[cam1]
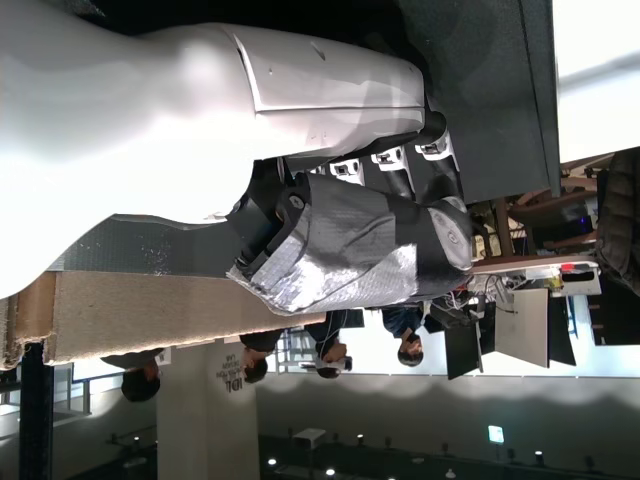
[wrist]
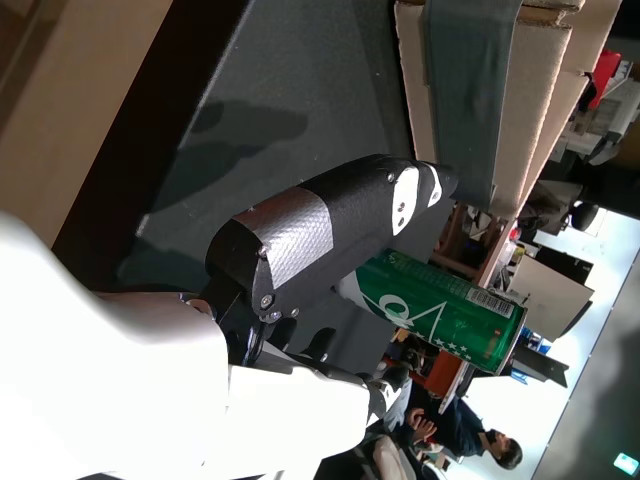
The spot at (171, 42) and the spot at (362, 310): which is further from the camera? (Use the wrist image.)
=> the spot at (362, 310)
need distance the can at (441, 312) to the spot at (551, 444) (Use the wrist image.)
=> 212.2 inches
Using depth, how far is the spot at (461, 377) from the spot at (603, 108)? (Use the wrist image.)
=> 126.6 inches
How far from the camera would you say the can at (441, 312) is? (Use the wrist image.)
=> 10.3 inches
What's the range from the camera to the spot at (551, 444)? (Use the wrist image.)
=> 175.0 inches
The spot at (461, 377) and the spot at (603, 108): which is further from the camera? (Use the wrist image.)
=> the spot at (603, 108)
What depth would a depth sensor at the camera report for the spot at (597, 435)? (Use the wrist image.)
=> 169.1 inches
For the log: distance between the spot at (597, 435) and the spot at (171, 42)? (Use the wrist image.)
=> 221.4 inches
